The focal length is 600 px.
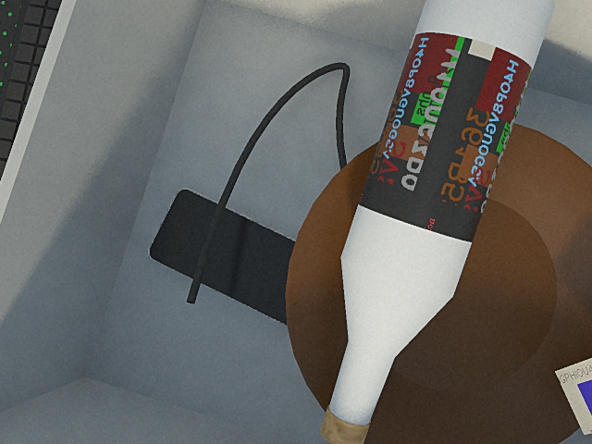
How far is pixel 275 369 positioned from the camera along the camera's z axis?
561 millimetres

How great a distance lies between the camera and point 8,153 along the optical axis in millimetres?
582

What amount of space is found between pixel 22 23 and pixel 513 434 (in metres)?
0.572

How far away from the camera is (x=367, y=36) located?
0.566m

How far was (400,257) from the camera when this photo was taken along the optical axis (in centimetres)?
34.7

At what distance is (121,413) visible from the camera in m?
0.501

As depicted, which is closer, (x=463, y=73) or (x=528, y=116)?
(x=463, y=73)

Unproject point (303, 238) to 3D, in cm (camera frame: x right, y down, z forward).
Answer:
(0.6, 1.1, 41.8)

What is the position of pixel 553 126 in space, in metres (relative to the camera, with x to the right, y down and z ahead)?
(0.245, -0.091, 0.560)

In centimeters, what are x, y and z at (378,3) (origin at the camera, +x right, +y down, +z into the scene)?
(6.8, -18.0, 49.1)

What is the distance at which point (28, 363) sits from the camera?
454mm

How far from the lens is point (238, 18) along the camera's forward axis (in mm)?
591

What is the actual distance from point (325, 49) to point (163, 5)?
0.528 ft

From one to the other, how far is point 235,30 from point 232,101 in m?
0.070

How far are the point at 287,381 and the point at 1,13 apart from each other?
45.8cm

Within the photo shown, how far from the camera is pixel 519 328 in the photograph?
0.441 meters

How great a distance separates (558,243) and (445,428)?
0.160 m

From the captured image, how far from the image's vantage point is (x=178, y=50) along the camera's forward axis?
56.2cm

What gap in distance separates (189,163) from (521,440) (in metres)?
0.376
